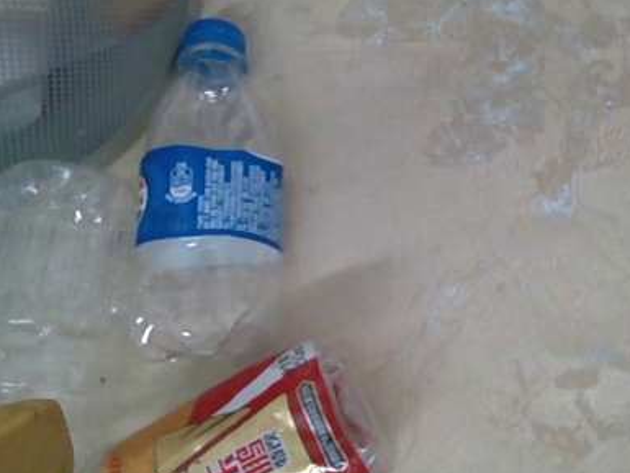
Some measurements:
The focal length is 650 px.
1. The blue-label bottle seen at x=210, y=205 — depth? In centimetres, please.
Close to 26.8 cm.
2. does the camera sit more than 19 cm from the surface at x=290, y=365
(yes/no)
Yes.
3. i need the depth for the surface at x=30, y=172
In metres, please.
The depth is 0.275 m.
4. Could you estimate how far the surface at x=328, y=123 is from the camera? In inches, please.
It's 12.4 in away.
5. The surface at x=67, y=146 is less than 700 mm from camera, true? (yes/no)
Yes.
